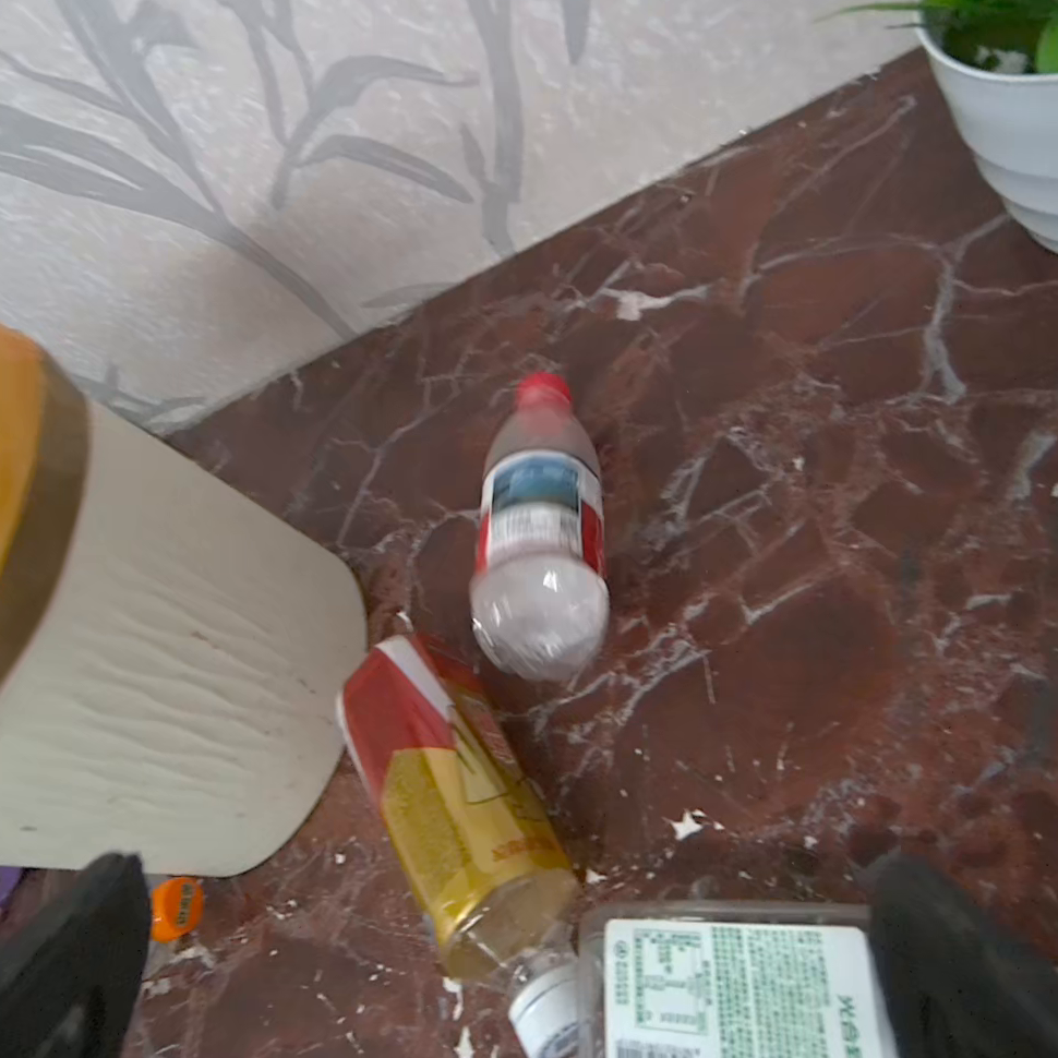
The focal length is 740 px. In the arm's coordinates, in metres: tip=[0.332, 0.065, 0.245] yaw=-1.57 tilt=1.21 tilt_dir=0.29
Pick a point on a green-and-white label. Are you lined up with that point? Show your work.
Green-and-white label: at (740, 1009)
Spot straight below the gripper: (920, 984)
Error right in the picture ~ -0.048 m
Error up in the picture ~ -0.005 m
Picture right, in the arm's axes = (cos(yaw), sin(yaw)) = (cos(-1.57), sin(-1.57)) = (0.001, -1.000)
Picture up, in the arm's axes = (-sin(yaw), cos(yaw)) = (1.000, 0.001)
Move = error right * picture right + error up * picture up = -0.048 * (0.001, -1.000) + (-0.005) * (1.000, 0.001) = (-0.005, 0.048) m
Goal = tip + move = (0.332, 0.065) + (-0.005, 0.048) = (0.327, 0.113) m
Distance to move = sqrt((-0.005)**2 + 0.048**2) = 0.048 m
Lined up (within 0.02 m)? 0.048 >= 0.02, so no
